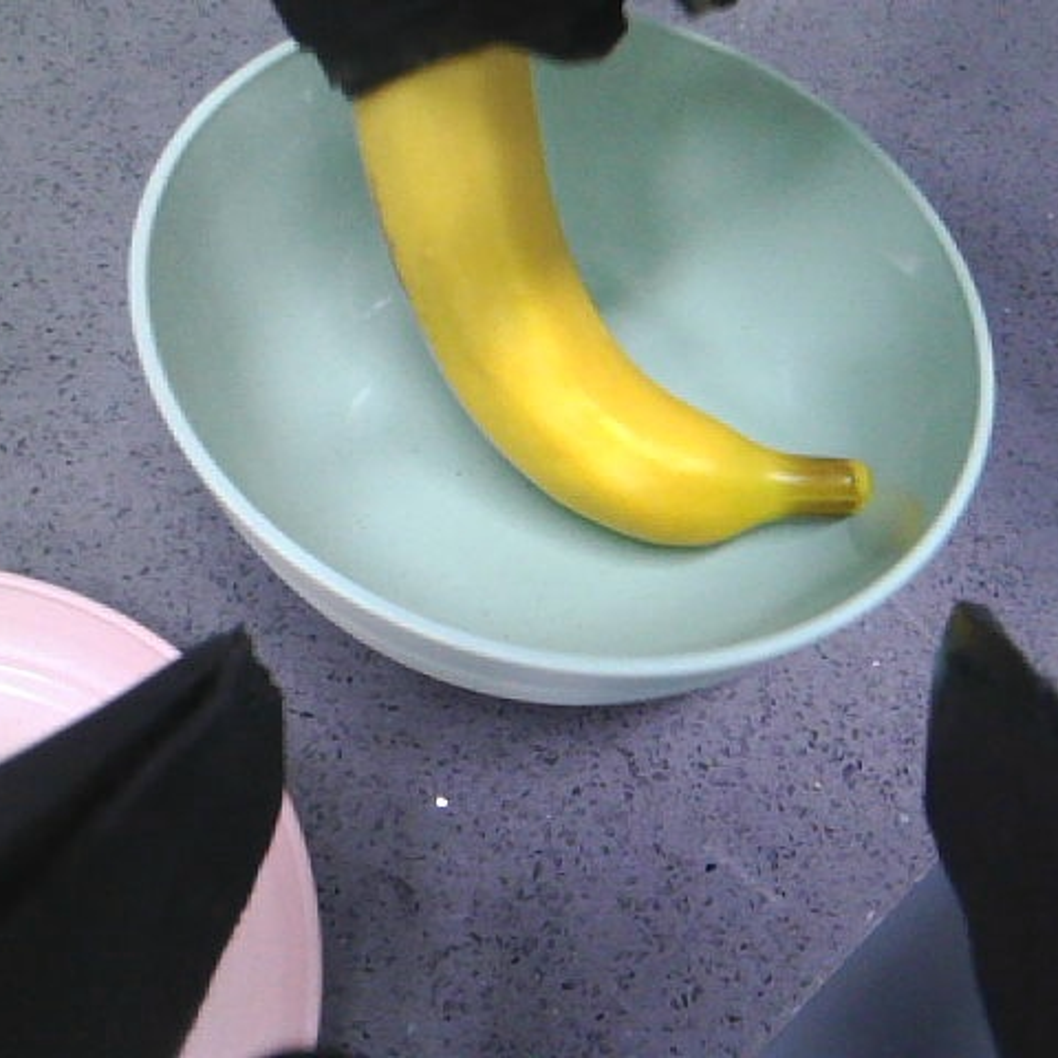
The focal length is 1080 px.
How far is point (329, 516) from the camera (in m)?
0.28
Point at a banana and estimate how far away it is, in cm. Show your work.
Location: (602, 439)
Opposite edges: (378, 89), (742, 532)
Apparent span = sqrt((742 - 378)**2 + (532 - 89)**2) = 573 px
Physical span ~ 13.4 cm
Depth = focal length * physical span / apparent span = 1080 * 13.4 / 573 = 25.3 cm
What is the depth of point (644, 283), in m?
0.34
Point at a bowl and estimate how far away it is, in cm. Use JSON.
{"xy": [763, 258], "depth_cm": 32.0}
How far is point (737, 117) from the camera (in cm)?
30.7
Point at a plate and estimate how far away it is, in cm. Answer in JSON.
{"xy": [29, 655], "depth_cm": 25.4}
